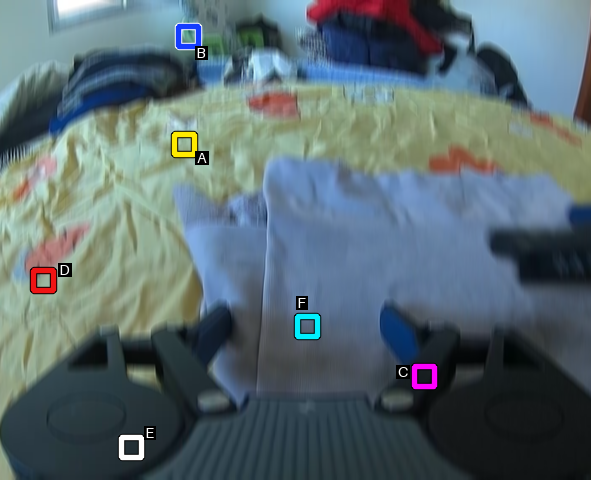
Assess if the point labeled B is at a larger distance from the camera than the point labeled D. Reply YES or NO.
YES.
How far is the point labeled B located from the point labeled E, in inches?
Approximately 82.0 in.
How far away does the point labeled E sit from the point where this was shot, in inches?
Approximately 1.7 in.
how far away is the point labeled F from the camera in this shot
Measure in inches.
Approximately 6.3 in.
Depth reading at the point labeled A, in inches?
Approximately 13.9 in.
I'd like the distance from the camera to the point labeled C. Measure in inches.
Approximately 2.6 in.
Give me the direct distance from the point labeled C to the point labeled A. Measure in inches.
Approximately 14.4 in.
